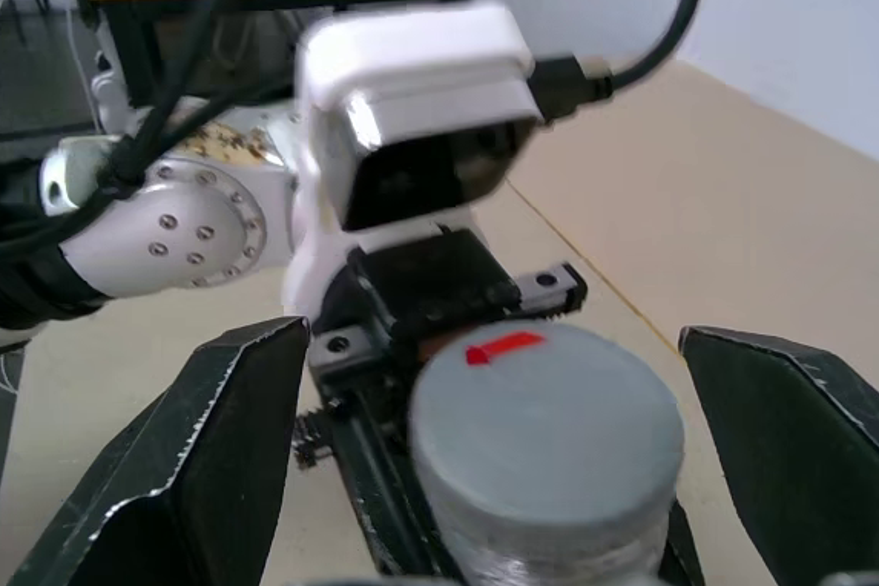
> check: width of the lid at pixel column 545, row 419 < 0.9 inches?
No.
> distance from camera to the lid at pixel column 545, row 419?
4.1 inches, roughly.
